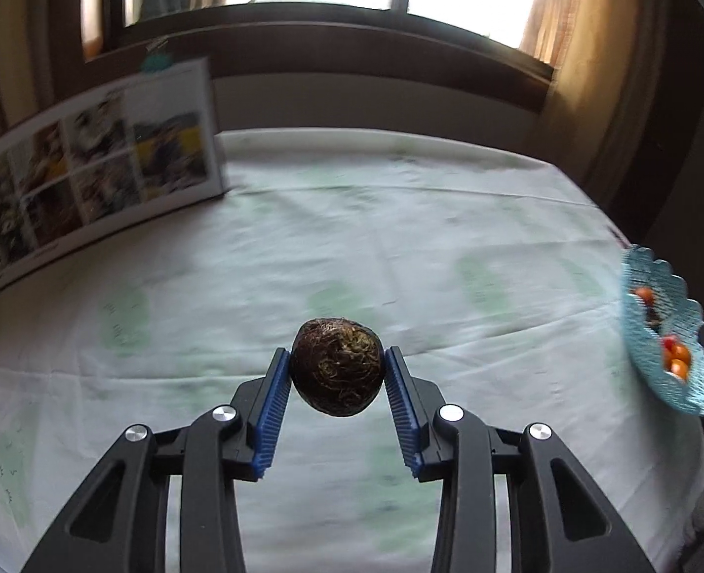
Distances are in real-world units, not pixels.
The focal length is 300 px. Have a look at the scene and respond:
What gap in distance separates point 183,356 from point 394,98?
0.660 m

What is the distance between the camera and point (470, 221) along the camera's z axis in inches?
11.45

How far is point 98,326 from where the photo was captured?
6.25 inches

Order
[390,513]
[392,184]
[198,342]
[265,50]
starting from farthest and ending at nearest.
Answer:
[265,50]
[392,184]
[198,342]
[390,513]

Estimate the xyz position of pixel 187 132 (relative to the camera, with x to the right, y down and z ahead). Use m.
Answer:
(-0.147, -0.139, 0.219)

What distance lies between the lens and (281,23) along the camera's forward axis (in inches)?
16.56

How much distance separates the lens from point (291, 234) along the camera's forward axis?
243 millimetres

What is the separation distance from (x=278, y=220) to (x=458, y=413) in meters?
0.221

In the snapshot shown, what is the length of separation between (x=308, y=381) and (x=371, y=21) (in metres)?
0.773

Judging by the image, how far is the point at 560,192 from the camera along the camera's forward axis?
40.1 centimetres

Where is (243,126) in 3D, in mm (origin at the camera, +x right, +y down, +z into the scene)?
(-225, -335, 548)

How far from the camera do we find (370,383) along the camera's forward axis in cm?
10.4

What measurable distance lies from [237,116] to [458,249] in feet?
1.753

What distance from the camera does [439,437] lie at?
70 millimetres

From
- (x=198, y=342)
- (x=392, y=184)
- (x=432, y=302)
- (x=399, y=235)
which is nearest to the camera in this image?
(x=198, y=342)

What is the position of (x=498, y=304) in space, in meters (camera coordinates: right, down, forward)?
(0.116, 0.015, 0.222)

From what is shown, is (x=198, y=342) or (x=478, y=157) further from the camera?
(x=478, y=157)

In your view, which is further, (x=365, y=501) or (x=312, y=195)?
(x=312, y=195)

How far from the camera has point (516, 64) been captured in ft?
2.057

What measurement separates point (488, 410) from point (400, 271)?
120 mm

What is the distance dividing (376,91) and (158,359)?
0.649 meters

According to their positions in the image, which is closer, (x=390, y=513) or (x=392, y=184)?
(x=390, y=513)

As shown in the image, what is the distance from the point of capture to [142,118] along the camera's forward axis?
0.188 metres
